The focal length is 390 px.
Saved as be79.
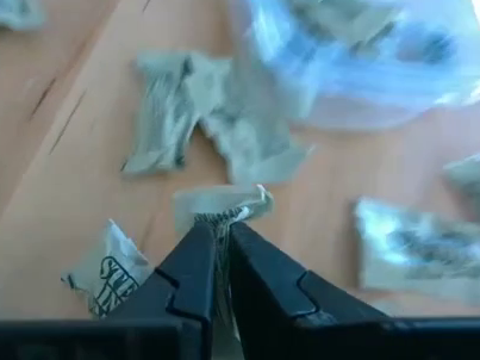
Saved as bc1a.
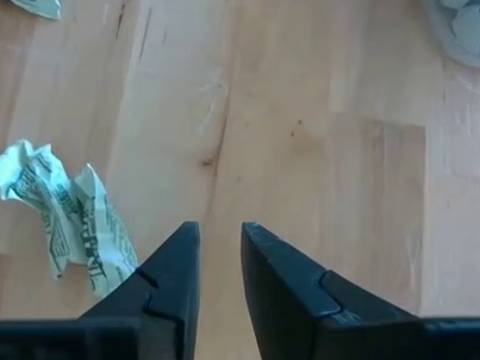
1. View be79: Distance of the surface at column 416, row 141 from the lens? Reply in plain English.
About 179 mm.
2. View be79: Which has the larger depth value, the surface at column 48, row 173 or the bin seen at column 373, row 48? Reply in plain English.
The bin seen at column 373, row 48, by depth.
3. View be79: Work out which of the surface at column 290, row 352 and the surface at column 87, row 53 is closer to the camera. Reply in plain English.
The surface at column 290, row 352 is in front.
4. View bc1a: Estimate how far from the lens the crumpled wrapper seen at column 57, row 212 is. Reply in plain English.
It's 134 mm away.
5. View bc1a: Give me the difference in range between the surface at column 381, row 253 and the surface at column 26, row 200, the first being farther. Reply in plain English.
Roughly 34 mm farther from the camera.
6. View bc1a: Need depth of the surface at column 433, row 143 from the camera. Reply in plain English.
Estimated at 180 mm.
